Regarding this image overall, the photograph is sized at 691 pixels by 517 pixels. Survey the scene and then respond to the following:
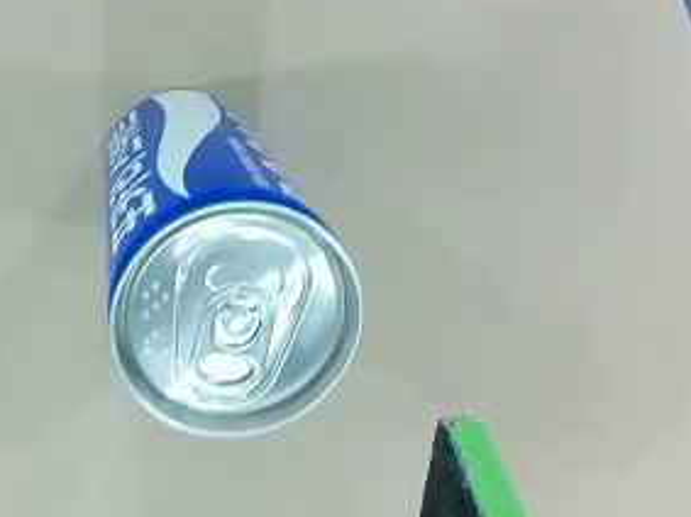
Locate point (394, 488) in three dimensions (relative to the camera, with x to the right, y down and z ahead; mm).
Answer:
(22, 97, 365)

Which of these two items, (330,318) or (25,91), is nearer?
(330,318)

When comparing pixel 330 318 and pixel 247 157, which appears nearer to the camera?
pixel 330 318

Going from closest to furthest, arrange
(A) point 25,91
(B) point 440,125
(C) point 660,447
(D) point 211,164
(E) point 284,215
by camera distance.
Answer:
(E) point 284,215, (D) point 211,164, (A) point 25,91, (B) point 440,125, (C) point 660,447

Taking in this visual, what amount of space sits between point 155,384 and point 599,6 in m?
0.225

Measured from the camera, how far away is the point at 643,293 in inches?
14.30

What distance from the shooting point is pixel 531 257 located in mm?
342

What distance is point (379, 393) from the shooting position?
1.135 feet

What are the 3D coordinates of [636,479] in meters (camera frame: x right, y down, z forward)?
(0.142, 0.105, 0.402)

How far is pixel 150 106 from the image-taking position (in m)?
0.270

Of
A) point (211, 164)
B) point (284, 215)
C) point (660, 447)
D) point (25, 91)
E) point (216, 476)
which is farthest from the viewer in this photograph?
point (660, 447)

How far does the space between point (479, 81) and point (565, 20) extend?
0.135 ft

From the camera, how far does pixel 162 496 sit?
0.338 meters

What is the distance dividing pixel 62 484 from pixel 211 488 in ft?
0.195

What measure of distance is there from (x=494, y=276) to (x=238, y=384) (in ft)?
0.583

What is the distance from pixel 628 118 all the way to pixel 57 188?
0.217 metres

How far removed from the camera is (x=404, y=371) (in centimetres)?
34.5

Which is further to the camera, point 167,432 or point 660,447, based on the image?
point 660,447

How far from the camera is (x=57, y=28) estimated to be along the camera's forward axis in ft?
0.875

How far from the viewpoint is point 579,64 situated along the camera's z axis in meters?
0.319

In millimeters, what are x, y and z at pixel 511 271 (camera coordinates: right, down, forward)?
(65, 5, 342)

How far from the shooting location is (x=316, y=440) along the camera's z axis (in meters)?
0.346

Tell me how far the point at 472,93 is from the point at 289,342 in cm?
16.1
